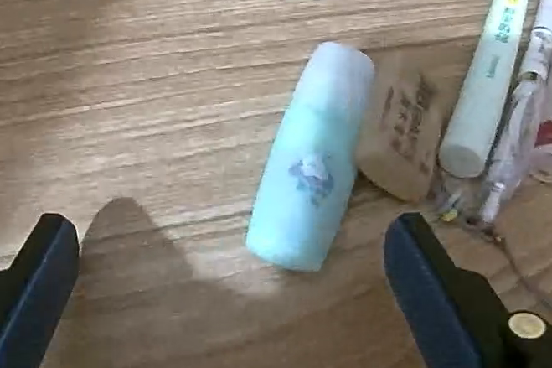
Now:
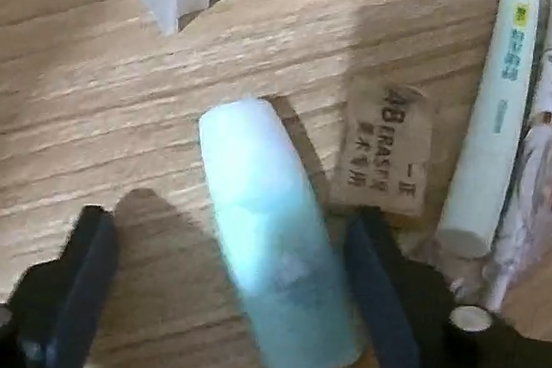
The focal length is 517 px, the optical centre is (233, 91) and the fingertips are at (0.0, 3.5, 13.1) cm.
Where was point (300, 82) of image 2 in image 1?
[325, 31]
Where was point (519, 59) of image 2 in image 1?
[510, 28]
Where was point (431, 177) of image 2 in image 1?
[433, 114]
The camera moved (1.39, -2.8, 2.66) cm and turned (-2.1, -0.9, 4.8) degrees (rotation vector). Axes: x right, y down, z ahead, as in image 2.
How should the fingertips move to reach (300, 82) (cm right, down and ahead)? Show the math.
Same point in image 1: (325, 31)
Lens distortion: small
Without the rotation = (325, 31) rotated by (2.1, 0.9, -4.8) degrees = (328, 4)
Parallax in y = 4 - 82 = -78 px
Pixels from centre = 4 - 91 = -87 px
Depth = (focal length * move down - pixels from centre * move ahead) / parallax = (517 * (-2.8) - (-87) * 2.66) / (-78) = (-1447.6 - (-231.42)) / (-78) = -1216.18 / (-78) = 15.6 cm
Right of the camera = (x - centre x) * depth / focal length = (300 - 233) * 15.6 / 517 = 2.0 cm
Down from the camera = (y - centre y) * depth / focal length = (82 - 91) * 15.6 / 517 = -0.3 cm
From the fingertips = (right, down, depth) - fingertips = (2.0, -0.3, 15.6) - (0.0, 3.5, 13.1) = (2.0, -3.8, 2.5) cm
Would the fingertips close on that exact spot? no
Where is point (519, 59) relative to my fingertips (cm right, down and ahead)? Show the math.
Same point in image 1: (510, 28)
Lens distortion: too large to triangulate
Depth: about 14.2 cm
Right of the camera: about 8.9 cm
Down from the camera: about -1.0 cm
From the fingertips = (right, down, depth) - fingertips = (8.9, -1.0, 14.2) - (0.0, 3.5, 13.1) = (8.9, -4.5, 1.1) cm
Would the fingertips close on that exact spot? no
